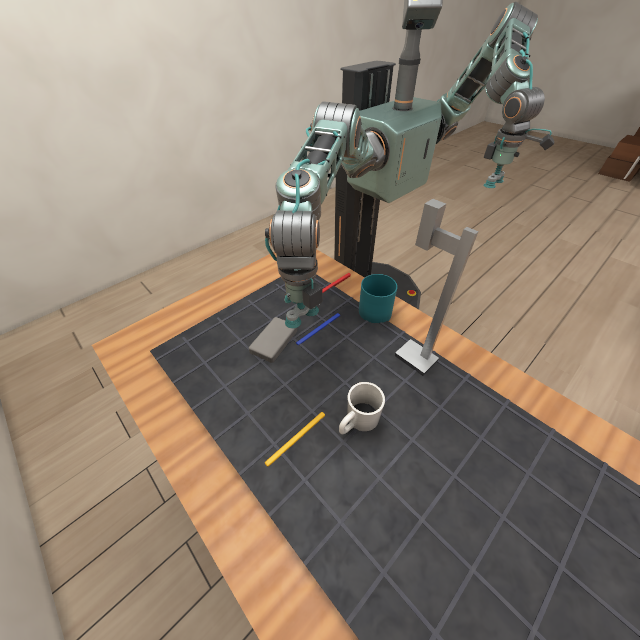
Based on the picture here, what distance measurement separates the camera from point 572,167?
3.43 m

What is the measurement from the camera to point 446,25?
3.11 meters

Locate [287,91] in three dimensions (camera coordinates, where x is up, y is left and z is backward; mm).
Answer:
(1684, 240, -2338)

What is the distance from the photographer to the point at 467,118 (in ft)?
14.05

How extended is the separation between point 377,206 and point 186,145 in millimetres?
1411

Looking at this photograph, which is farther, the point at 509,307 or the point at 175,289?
the point at 175,289

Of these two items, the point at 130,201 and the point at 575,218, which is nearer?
the point at 130,201

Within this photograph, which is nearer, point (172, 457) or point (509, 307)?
point (172, 457)

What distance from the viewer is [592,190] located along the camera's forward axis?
305.0 centimetres

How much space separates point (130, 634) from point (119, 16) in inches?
100.95

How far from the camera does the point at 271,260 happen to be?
1047mm

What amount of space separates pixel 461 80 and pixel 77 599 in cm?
215.2

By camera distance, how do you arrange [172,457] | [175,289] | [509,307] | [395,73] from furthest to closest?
1. [395,73]
2. [175,289]
3. [509,307]
4. [172,457]

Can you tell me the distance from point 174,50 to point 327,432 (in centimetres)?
221.8

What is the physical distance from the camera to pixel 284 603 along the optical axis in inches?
18.25

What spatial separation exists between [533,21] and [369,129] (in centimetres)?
48.5

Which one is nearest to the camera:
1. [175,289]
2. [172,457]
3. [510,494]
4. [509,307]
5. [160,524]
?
[510,494]

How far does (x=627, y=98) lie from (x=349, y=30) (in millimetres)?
3388

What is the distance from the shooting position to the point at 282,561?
0.50 meters

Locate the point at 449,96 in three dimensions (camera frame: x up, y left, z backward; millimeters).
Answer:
(788, -456, -1118)

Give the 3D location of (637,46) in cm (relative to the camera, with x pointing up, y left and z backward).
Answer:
(284.3, -330.1, -329.8)

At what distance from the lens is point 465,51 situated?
11.533ft

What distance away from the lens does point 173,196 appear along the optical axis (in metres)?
2.17
